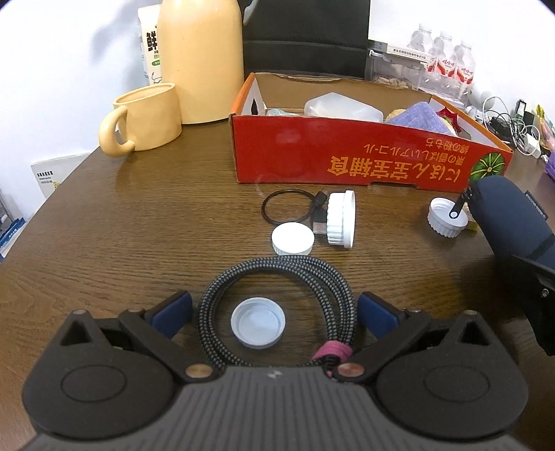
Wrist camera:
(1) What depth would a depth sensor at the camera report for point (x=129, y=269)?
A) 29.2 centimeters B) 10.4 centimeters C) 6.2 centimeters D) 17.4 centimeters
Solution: D)
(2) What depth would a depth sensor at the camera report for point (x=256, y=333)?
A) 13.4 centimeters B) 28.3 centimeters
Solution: A)
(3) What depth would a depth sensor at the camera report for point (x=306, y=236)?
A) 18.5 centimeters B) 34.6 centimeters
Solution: A)
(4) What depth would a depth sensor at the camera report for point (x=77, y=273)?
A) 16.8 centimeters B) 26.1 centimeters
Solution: A)
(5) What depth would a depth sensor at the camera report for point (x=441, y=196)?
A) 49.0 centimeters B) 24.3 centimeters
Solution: B)
